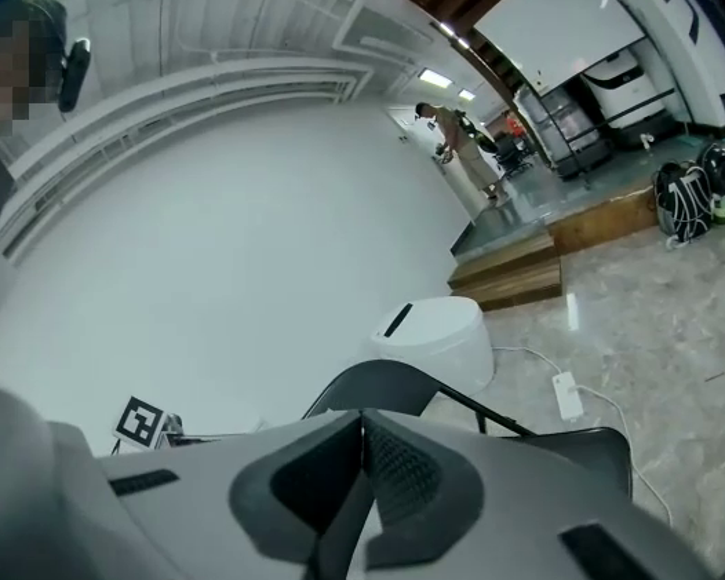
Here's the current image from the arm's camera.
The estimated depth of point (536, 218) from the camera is 1.51 metres.
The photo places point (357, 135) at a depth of 2.03 metres.
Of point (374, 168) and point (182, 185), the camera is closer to point (182, 185).
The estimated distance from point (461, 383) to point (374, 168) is 2.04 metres.
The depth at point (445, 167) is 2.73 metres.
